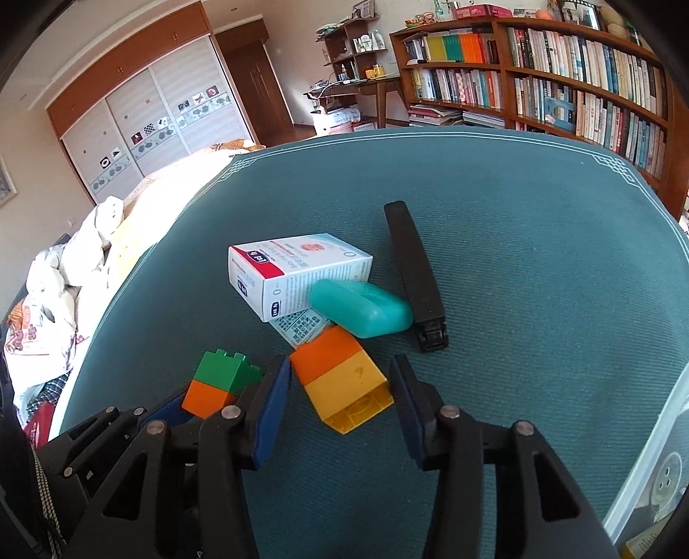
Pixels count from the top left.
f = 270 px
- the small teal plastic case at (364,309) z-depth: 114 mm.
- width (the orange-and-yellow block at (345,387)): 31 mm.
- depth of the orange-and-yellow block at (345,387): 105 mm.
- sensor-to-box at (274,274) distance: 118 mm.
